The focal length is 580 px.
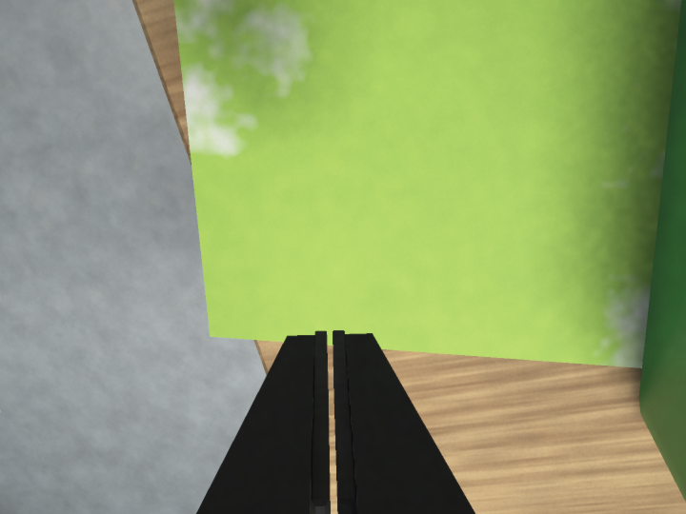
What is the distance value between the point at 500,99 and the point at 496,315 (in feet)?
0.193

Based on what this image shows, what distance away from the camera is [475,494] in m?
0.188

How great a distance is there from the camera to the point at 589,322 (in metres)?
0.159

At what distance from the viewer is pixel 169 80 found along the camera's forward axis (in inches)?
5.89

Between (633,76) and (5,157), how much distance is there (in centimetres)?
122.1

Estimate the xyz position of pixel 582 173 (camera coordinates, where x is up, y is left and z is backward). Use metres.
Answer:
(0.021, -0.059, -0.143)

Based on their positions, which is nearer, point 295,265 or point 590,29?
point 590,29

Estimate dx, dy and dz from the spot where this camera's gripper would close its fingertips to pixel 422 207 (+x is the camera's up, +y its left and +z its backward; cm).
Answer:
(3.0, -2.3, -5.6)

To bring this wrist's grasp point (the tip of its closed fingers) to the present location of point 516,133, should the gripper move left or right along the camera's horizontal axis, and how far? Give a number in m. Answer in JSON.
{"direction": "right", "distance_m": 0.045}

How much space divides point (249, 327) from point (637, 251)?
0.360ft

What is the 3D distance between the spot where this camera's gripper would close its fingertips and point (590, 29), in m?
0.096

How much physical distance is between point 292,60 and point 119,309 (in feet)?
3.845

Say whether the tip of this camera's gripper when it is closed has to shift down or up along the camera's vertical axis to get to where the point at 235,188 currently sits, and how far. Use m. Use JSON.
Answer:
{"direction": "up", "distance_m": 0.036}

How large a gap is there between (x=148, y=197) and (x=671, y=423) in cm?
107.1

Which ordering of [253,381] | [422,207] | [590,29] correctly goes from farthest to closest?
1. [253,381]
2. [422,207]
3. [590,29]

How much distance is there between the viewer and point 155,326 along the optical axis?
121.4 cm

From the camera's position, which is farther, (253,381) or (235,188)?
(253,381)

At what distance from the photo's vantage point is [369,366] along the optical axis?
8.3 centimetres

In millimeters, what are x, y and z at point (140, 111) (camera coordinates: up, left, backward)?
(260, 363, -1038)

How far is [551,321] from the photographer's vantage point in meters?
0.160

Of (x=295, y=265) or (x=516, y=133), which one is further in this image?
(x=295, y=265)

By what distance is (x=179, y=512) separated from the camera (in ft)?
4.658

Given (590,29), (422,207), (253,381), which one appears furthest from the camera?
(253,381)

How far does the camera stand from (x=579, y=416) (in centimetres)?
17.1

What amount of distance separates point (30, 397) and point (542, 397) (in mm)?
1437

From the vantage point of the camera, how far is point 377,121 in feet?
0.478

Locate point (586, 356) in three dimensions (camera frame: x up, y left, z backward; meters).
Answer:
(-0.028, -0.068, -0.163)
